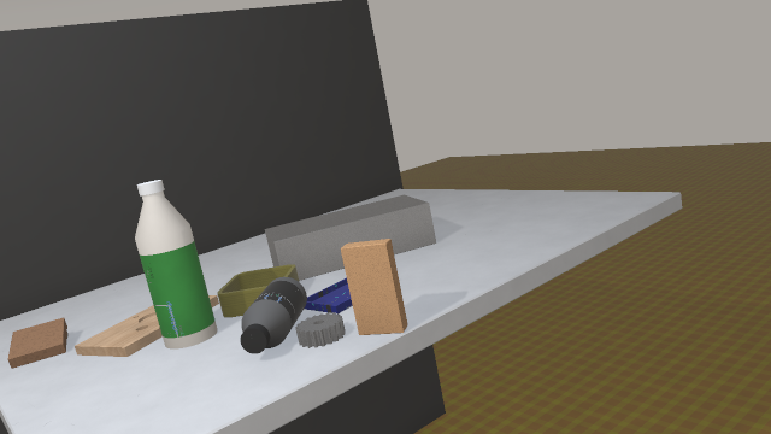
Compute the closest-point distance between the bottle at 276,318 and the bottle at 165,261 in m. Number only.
0.07
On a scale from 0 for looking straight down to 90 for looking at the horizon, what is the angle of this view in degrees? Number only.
78
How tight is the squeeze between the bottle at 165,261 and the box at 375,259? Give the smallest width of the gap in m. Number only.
0.21
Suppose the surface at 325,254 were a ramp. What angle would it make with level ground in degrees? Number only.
90
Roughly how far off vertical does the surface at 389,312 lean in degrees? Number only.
0
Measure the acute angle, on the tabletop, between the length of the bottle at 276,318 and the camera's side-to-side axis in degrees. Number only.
84
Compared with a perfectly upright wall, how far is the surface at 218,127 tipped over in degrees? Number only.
0
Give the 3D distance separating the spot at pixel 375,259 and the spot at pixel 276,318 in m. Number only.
0.13
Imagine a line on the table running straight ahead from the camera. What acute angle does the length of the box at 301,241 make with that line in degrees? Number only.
75
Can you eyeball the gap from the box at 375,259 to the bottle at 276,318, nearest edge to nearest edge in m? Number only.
0.08
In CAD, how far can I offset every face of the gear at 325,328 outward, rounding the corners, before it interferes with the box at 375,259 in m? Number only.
0.02
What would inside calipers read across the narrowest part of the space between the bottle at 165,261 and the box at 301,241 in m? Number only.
0.16
